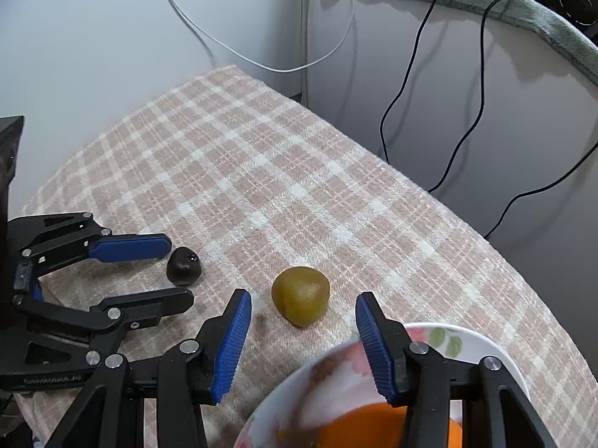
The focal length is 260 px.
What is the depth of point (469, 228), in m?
0.19
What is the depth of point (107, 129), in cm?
26.1
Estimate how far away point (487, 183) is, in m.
0.31
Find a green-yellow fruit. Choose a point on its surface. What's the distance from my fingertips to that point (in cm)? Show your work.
Where the fingertips would meet: at (303, 303), depth ~ 12.9 cm
Green-yellow fruit: at (300, 296), depth ~ 13.6 cm
Forward = object depth - fingertip depth = 13.6 - 12.9 = 0.7 cm
Right of the fingertips ~ -0.1 cm
Down from the fingertips ~ -0.2 cm
Distance = sqrt(forward**2 + right**2 + down**2) = sqrt(0.7**2 + (-0.1)**2 + (-0.2)**2) = 0.7 cm
